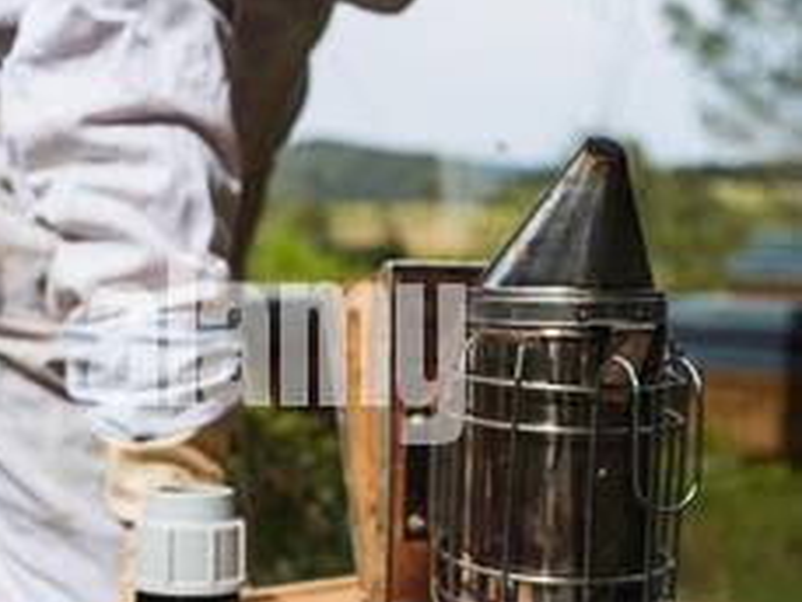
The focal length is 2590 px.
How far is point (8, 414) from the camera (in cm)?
176.4
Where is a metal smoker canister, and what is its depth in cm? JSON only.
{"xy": [565, 435], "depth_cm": 128.5}
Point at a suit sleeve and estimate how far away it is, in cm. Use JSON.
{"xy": [138, 36], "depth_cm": 150.0}
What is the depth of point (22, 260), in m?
1.775
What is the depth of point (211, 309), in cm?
146.5
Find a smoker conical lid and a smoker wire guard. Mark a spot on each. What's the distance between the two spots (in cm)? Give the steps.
Smoker conical lid: pixel (579, 232), depth ≈ 130.4 cm
Smoker wire guard: pixel (586, 428), depth ≈ 128.4 cm
Gap in the image plane ≈ 9.9 cm
Depth gap = 130.4 - 128.4 = 2.0 cm
Total distance = √(gap in the image plane² + depth gap²) = √(9.9² + 2.0²) = 10.1 cm
